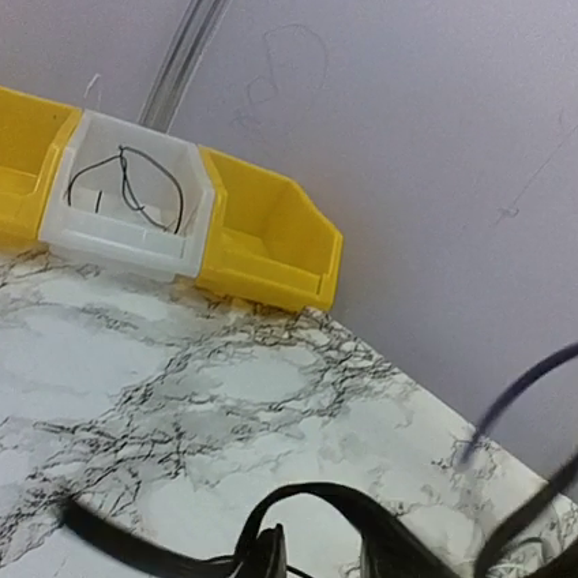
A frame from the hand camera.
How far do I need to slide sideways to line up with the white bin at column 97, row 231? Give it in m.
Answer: I'd say 0.154 m to the left.
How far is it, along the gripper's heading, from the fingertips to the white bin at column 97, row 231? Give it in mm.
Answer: Looks like 222 mm.
